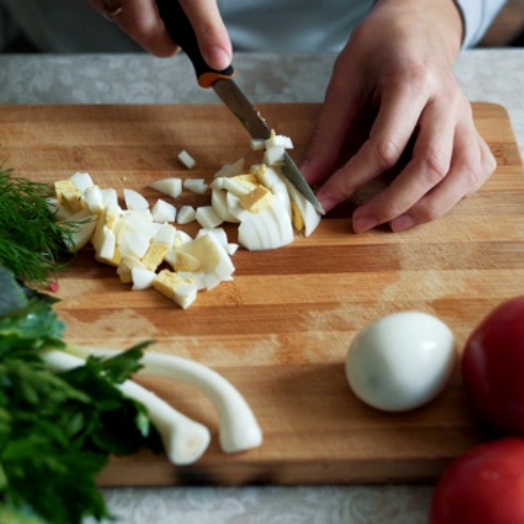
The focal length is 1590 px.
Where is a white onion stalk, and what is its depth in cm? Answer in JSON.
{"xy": [210, 386], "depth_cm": 73.9}
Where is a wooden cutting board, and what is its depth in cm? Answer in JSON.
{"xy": [268, 290], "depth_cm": 80.7}
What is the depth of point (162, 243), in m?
0.821
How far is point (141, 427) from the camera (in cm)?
70.9
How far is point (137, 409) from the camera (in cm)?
71.5
